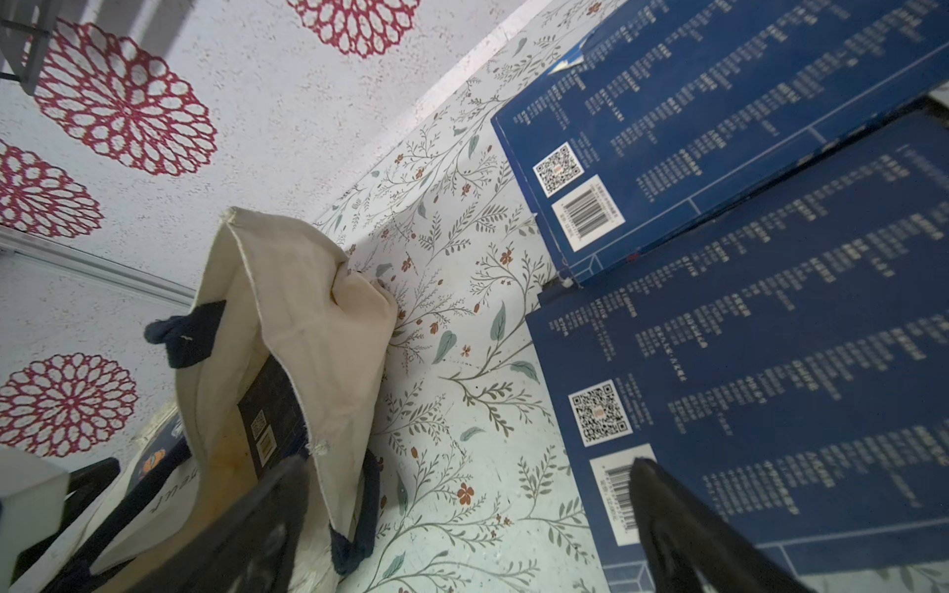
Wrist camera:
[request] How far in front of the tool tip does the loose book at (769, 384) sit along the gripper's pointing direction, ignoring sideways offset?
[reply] 4 centimeters
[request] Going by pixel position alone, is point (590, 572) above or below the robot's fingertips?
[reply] Below
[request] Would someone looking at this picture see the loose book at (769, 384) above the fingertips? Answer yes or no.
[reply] Yes
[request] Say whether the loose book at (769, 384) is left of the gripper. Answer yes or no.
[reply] No
